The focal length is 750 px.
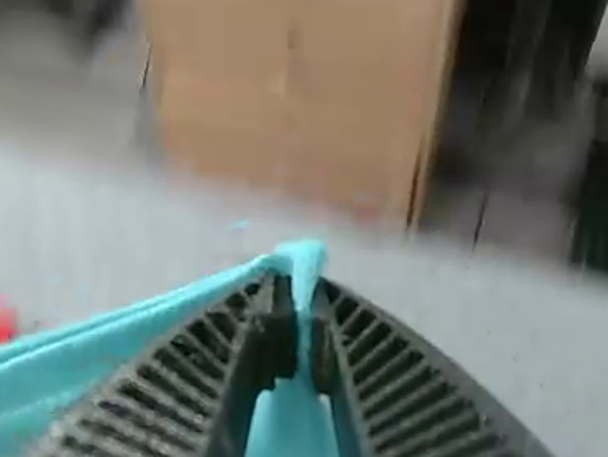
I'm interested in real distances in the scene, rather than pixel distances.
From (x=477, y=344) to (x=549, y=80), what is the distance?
1178 millimetres

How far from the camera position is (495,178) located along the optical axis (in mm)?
1422

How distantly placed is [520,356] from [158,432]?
378mm

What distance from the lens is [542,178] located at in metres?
1.414

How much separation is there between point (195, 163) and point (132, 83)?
0.310m

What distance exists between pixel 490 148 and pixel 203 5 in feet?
2.136

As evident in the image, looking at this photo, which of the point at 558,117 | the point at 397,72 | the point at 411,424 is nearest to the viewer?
the point at 411,424

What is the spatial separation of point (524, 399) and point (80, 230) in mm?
303

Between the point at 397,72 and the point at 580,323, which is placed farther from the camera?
the point at 397,72

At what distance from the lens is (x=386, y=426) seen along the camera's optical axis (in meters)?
0.095

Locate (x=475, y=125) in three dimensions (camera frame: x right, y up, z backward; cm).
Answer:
(34.8, 20.8, -150.1)

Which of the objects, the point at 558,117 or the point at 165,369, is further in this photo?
the point at 558,117

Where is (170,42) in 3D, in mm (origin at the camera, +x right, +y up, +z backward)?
(-211, 294, -1186)

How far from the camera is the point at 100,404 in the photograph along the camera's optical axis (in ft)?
0.321

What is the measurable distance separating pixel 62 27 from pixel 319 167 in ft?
2.604

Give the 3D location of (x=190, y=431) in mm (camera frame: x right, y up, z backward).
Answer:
(-14, -25, -96)

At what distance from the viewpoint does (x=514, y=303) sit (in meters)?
0.462

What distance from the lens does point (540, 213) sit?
4.494ft

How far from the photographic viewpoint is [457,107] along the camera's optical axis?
153.0 centimetres

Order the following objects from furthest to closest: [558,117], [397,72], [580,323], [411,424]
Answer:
[558,117] → [397,72] → [580,323] → [411,424]

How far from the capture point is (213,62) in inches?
47.03

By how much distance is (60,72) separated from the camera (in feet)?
5.380

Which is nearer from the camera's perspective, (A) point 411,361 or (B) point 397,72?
(A) point 411,361
